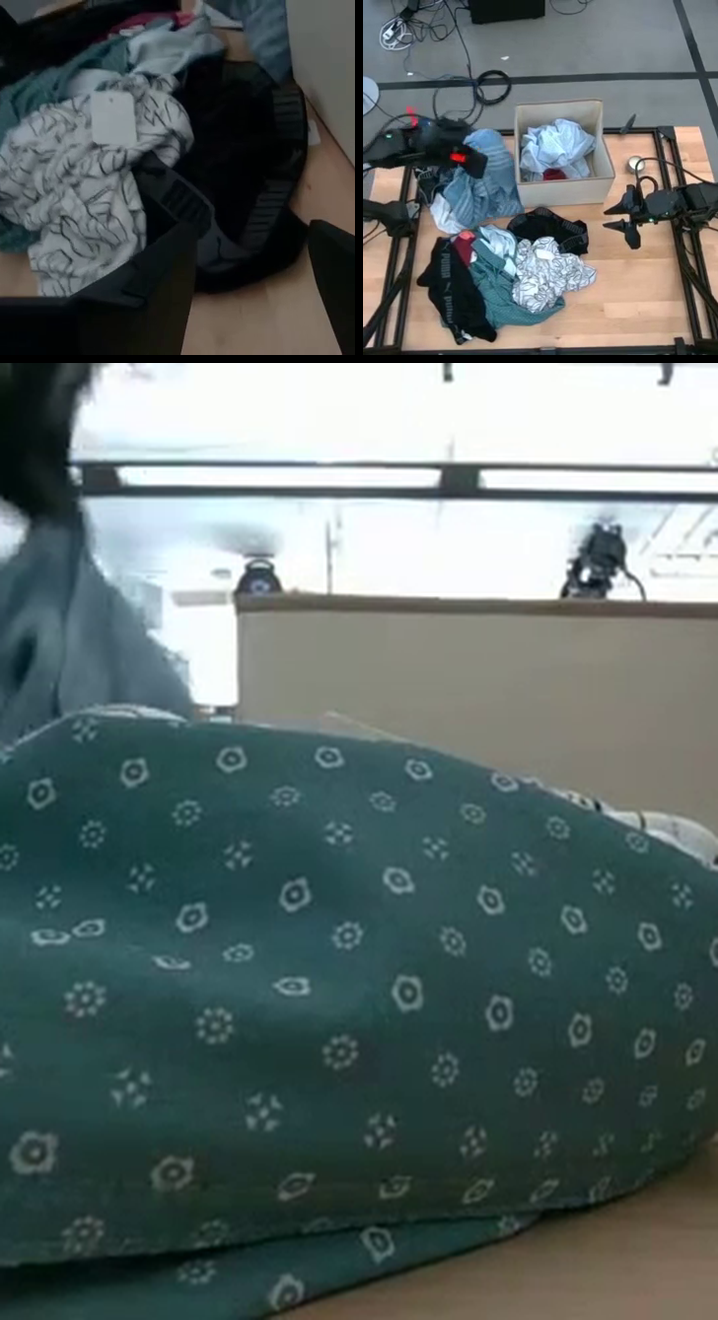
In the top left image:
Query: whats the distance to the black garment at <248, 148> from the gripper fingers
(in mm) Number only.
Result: 155
